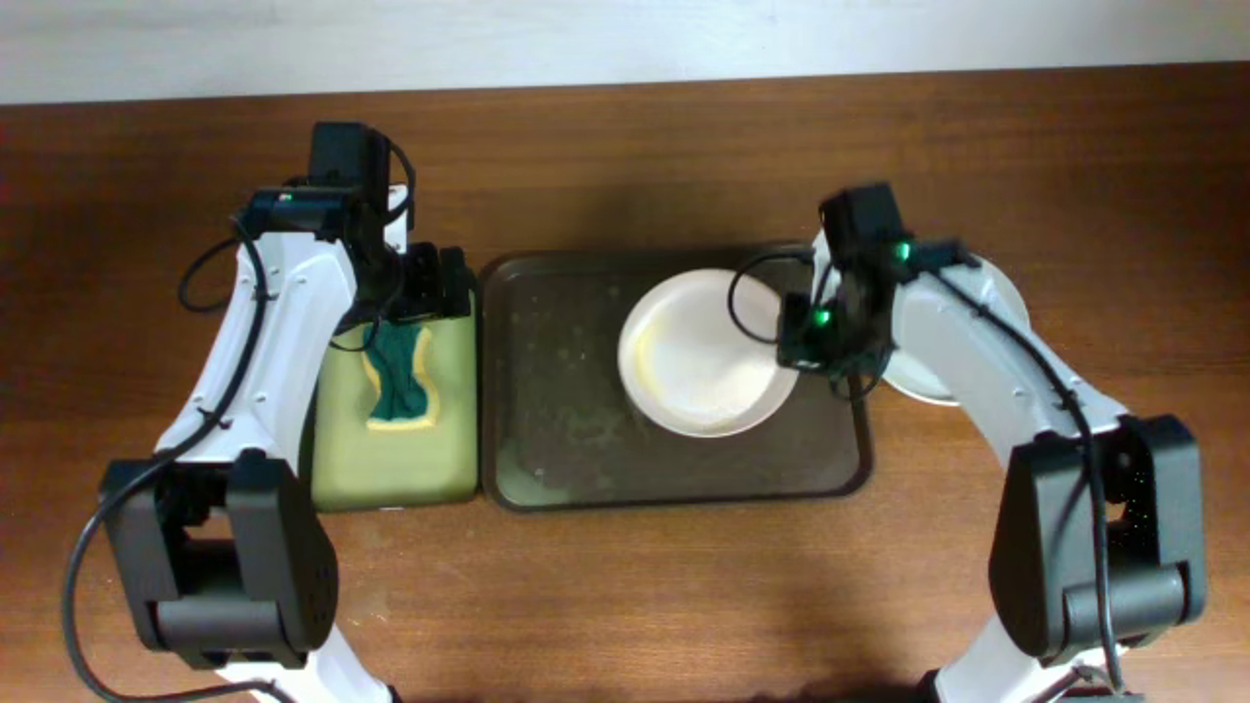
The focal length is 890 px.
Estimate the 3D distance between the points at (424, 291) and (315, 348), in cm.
22.5
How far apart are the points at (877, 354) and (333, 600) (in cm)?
52.1
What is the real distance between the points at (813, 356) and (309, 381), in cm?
44.7
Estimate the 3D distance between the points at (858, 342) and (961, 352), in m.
0.188
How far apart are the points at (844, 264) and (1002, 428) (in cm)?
24.8
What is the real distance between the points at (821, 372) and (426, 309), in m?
0.359
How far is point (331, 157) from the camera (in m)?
0.661
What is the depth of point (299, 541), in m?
0.470
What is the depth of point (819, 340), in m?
0.793
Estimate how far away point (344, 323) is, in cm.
76.6
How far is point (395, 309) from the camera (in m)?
0.764
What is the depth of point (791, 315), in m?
0.809
